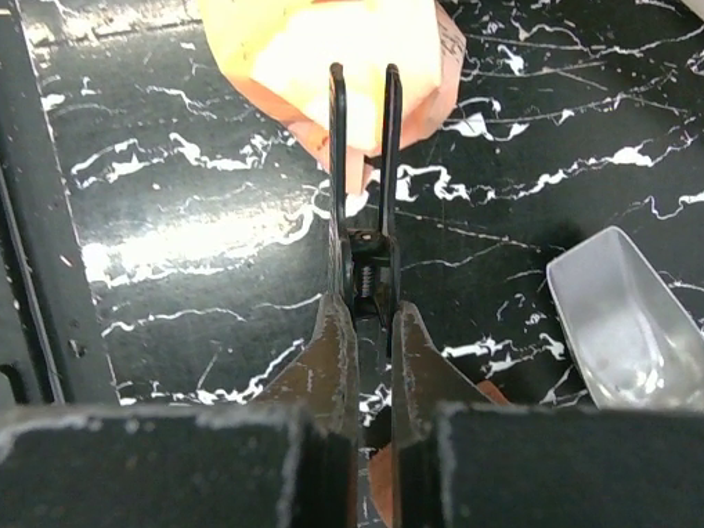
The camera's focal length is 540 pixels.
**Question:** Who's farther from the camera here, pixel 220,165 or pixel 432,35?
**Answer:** Pixel 220,165, by depth.

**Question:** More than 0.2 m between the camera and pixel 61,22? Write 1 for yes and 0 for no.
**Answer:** 1

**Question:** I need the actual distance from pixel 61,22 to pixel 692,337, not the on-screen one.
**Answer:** They're about 0.430 m apart.

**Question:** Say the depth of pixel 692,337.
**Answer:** 0.330 m.

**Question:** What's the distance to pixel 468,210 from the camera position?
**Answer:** 0.346 m, roughly.

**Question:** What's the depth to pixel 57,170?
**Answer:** Maybe 0.337 m.

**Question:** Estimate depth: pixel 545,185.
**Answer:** I'd say 0.346 m.

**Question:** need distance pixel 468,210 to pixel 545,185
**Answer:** Just about 0.054 m.

